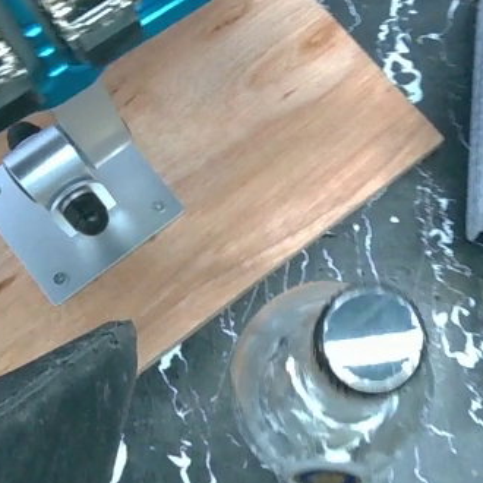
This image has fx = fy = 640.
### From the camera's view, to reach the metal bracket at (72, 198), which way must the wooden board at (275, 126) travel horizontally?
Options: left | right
left

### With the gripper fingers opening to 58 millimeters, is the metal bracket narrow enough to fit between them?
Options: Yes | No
No

